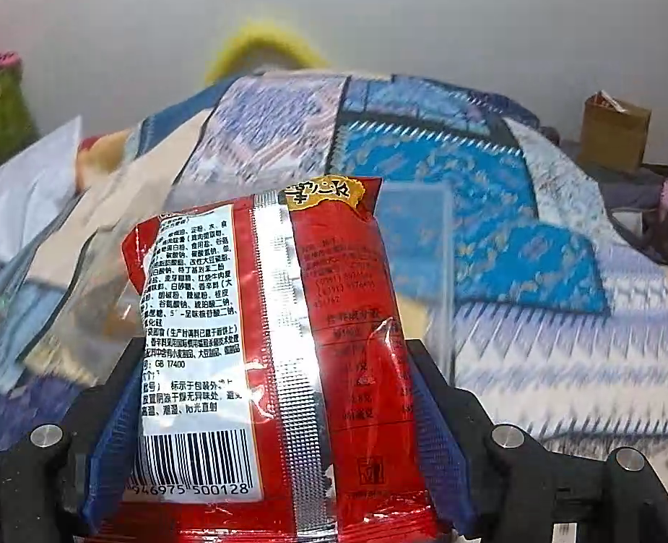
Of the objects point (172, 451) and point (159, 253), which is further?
point (159, 253)

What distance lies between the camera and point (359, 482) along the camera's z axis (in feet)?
0.298

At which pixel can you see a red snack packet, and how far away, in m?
(264, 361), 0.098 m

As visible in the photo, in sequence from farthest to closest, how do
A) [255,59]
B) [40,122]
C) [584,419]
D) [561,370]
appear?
[40,122]
[255,59]
[561,370]
[584,419]

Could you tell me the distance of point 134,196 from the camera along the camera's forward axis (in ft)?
1.538

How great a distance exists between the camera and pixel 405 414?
0.097 m

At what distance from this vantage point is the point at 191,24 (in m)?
1.202

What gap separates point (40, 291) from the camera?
395 mm

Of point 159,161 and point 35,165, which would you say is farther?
point 35,165

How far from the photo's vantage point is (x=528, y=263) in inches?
14.08

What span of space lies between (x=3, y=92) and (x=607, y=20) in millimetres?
2134

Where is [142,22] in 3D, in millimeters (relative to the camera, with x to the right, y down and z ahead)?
(-604, -808, 1193)

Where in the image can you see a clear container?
[411,259]

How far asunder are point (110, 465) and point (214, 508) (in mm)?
26

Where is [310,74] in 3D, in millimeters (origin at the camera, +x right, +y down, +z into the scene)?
(-30, -300, 639)

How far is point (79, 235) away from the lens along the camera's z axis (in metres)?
0.441

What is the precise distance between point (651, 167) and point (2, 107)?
2500mm

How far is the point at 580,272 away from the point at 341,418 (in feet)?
1.109

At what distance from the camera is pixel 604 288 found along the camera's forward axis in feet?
1.117
